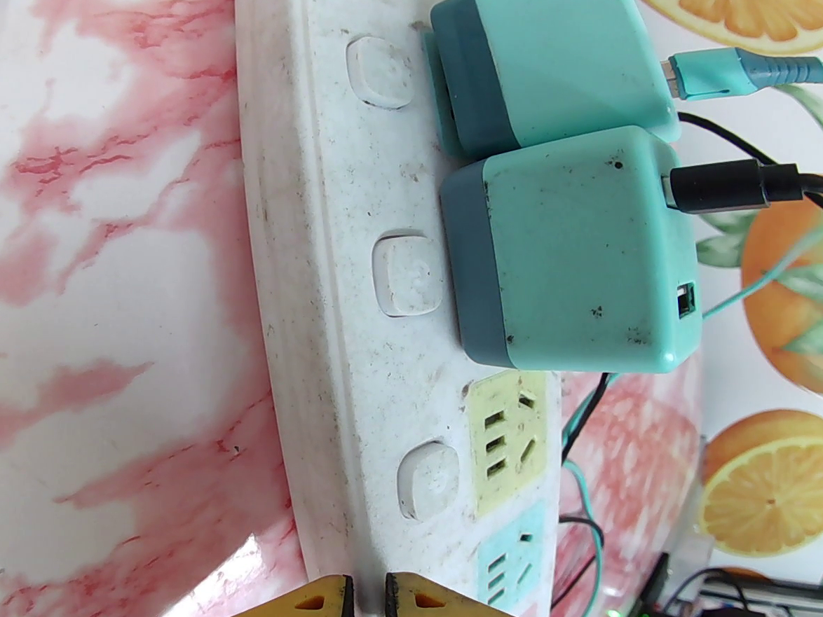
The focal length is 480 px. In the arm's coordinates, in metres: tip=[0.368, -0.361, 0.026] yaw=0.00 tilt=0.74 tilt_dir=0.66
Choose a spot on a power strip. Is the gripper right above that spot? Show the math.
Power strip: at (323, 279)
Going straight down, the gripper lands at: (305, 553)
Error right in the image ≈ -0.009 m, ignoring height (the point only appears right of the landing spot because of the viewpoint)
Error up in the image ≈ 0.059 m
Image right, in the arm's axes = (cos(yaw), sin(yaw)) = (cos(0.00), sin(0.00)) = (1.000, 0.000)
Image up, in the arm's axes = (-sin(yaw), cos(yaw)) = (0.000, 1.000)
Move = error right × image right + error up × image up = -0.009 × (1.000, 0.000) + 0.059 × (0.000, 1.000) = (-0.009, 0.059) m
New position = tip + move = (0.368, -0.361) + (-0.009, 0.059) = (0.359, -0.302) m
Distance to move = √((-0.009)² + 0.059²) = 0.060 m
Lined up (within 0.02 m)? 0.060 ≥ 0.02, so no
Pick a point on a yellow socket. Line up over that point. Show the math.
Yellow socket: at (509, 447)
Going straight down, the gripper lands at: (305, 553)
Error right in the image ≈ 0.045 m
Error up in the image ≈ 0.023 m
Image right, in the arm's axes = (cos(yaw), sin(yaw)) = (cos(0.00), sin(0.00)) = (1.000, 0.000)
Image up, in the arm's axes = (-sin(yaw), cos(yaw)) = (0.000, 1.000)
Move = error right × image right + error up × image up = 0.045 × (1.000, 0.000) + 0.023 × (0.000, 1.000) = (0.045, 0.023) m
New position = tip + move = (0.368, -0.361) + (0.045, 0.023) = (0.413, -0.338) m
Distance to move = √(0.045² + 0.023²) = 0.051 m
Lined up already (within 0.02 m)? 0.051 ≥ 0.02, so no
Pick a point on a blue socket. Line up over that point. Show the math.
Blue socket: at (512, 566)
Going straight down, the gripper lands at: (305, 553)
Error right in the image ≈ 0.053 m
Error up in the image ≈ -0.014 m
Image right, in the arm's axes = (cos(yaw), sin(yaw)) = (cos(0.00), sin(0.00)) = (1.000, 0.000)
Image up, in the arm's axes = (-sin(yaw), cos(yaw)) = (0.000, 1.000)
Move = error right × image right + error up × image up = 0.053 × (1.000, 0.000) + (-0.014) × (0.000, 1.000) = (0.053, -0.014) m
New position = tip + move = (0.368, -0.361) + (0.053, -0.014) = (0.421, -0.375) m
Distance to move = √(0.053² + (-0.014)²) = 0.055 m
Lined up already (within 0.02 m)? 0.055 ≥ 0.02, so no
